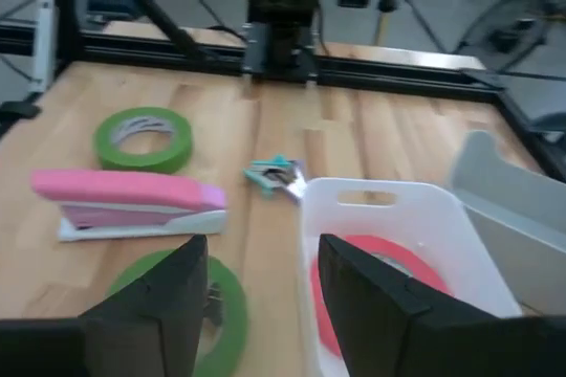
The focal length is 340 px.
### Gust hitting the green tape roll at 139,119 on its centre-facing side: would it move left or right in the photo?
left

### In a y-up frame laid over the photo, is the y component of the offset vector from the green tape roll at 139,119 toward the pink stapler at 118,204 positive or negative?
negative

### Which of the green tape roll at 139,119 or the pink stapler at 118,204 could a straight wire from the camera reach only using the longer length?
the green tape roll

